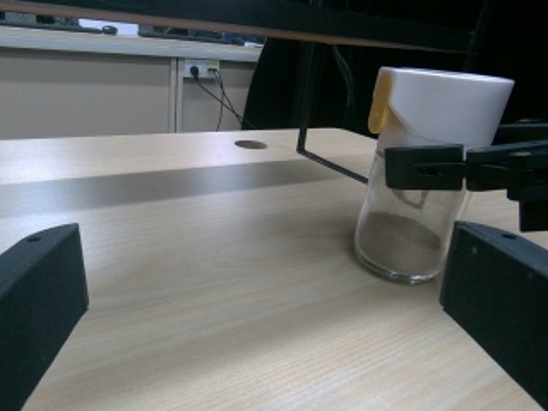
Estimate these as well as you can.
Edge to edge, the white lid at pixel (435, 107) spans 0.041 metres.
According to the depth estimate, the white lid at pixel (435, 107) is 0.220 metres from the camera.
